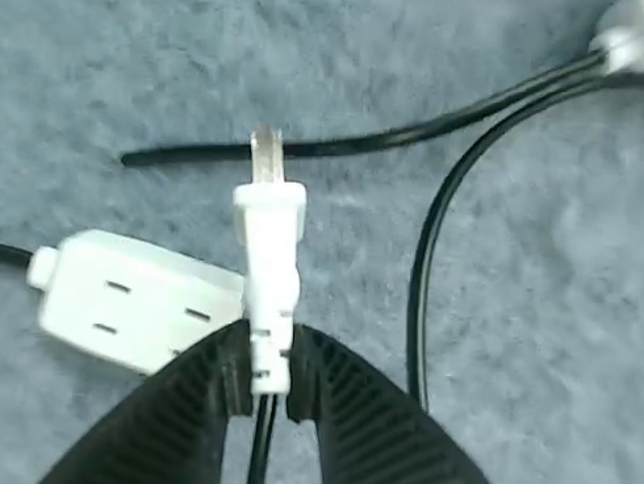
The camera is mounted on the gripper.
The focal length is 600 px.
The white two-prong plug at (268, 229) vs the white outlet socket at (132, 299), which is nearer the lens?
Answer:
The white two-prong plug
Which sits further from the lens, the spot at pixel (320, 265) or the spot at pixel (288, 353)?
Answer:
The spot at pixel (320, 265)
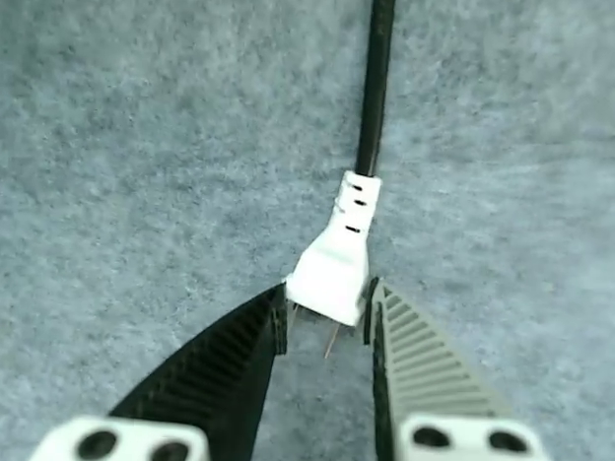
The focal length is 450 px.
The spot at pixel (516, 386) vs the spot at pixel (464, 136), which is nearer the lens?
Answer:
The spot at pixel (464, 136)
